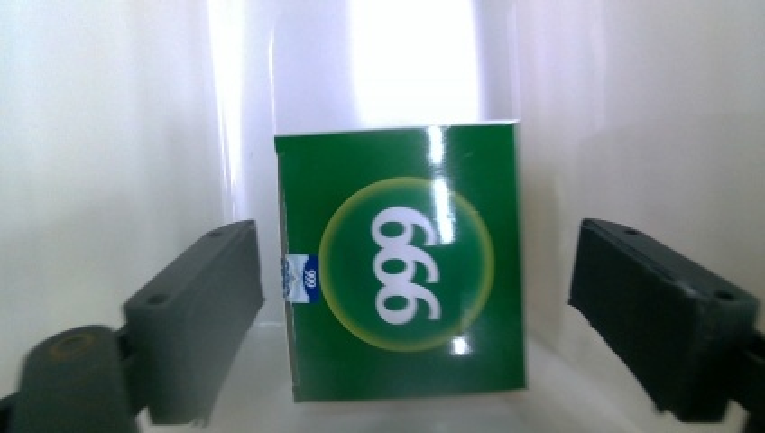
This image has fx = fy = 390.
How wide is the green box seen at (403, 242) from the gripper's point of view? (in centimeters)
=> 7.5 cm
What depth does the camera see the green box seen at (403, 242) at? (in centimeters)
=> 12.5 cm
